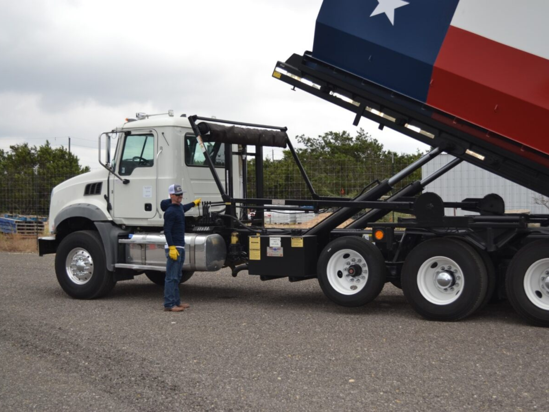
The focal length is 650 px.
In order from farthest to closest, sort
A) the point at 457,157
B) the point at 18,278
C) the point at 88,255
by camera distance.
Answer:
1. the point at 18,278
2. the point at 88,255
3. the point at 457,157

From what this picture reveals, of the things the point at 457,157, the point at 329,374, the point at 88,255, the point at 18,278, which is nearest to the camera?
the point at 329,374

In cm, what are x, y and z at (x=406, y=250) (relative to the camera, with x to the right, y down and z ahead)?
(178, 60, 873)

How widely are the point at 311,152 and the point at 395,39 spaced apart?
67.0 ft

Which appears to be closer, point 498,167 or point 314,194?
point 498,167

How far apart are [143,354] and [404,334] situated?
9.64 feet

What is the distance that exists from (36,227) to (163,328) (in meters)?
14.2

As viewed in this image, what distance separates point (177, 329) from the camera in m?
7.89

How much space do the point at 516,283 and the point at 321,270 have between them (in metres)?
2.54

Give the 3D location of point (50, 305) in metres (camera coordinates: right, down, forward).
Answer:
(-3.44, 1.52, 9.91)

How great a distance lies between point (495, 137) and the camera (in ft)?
25.1

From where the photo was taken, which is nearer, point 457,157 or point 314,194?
point 457,157

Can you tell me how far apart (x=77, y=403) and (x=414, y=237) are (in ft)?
16.4

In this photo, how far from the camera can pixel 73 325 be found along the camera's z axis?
8195mm

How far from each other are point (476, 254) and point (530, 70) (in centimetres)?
228

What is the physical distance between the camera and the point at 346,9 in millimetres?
7910

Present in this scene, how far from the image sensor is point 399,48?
25.3 feet

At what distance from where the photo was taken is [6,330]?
798cm

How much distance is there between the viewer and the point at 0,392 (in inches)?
216

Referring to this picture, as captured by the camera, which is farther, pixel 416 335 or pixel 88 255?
pixel 88 255

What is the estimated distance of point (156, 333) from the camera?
7.62 m

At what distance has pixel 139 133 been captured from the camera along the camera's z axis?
33.9 feet

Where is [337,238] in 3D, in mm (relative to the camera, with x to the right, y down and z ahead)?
(890, 455, 9172)
